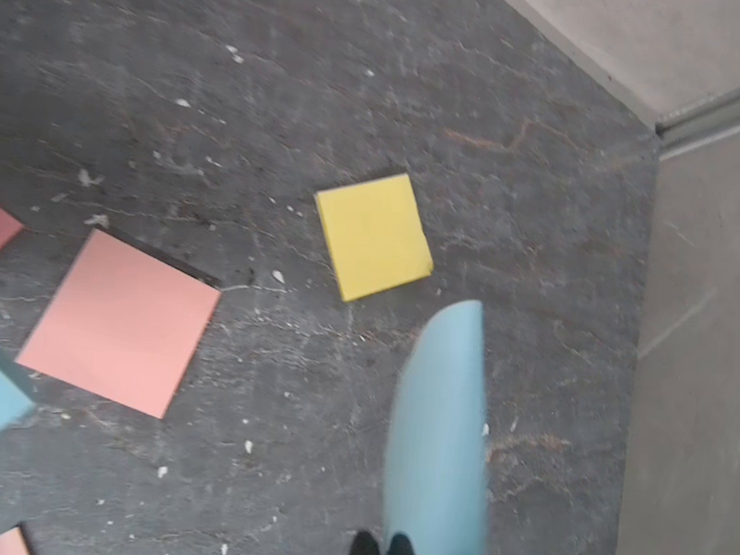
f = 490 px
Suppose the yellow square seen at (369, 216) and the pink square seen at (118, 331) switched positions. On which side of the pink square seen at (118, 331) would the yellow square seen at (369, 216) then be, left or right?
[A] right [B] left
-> B
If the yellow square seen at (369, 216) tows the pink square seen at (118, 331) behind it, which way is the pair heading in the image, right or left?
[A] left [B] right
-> B
